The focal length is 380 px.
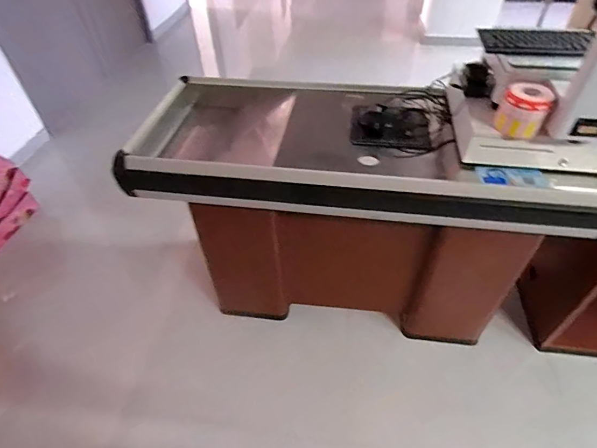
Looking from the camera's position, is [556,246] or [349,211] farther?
[556,246]

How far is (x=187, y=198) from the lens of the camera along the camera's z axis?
109.5 cm

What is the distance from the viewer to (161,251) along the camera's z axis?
80.10 inches

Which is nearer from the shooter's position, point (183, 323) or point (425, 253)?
point (425, 253)

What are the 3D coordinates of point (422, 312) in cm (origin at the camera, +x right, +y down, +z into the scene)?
(47.7, 33.7, 144.4)

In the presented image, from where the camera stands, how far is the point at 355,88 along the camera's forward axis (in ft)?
4.420

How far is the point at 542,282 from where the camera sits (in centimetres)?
133.6

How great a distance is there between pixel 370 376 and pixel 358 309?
0.281 meters

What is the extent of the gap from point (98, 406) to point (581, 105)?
1998 millimetres

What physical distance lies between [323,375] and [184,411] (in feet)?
1.959

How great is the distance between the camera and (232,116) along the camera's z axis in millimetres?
1490

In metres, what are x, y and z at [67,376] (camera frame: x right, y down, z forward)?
(-1.062, 0.698, 1.745)

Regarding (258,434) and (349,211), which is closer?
(349,211)

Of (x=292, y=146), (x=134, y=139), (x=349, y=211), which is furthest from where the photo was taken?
(x=292, y=146)

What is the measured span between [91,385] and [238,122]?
134.1cm

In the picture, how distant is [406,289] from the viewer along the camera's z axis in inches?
57.09

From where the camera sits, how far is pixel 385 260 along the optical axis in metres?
1.426

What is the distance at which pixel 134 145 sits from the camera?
1260 millimetres

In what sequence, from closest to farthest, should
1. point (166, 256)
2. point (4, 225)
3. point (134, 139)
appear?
point (134, 139)
point (4, 225)
point (166, 256)

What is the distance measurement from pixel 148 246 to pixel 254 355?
0.868m

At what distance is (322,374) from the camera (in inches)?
61.79

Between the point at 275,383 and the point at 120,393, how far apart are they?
697mm

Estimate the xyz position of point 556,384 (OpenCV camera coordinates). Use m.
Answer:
(0.976, 0.605, 1.420)
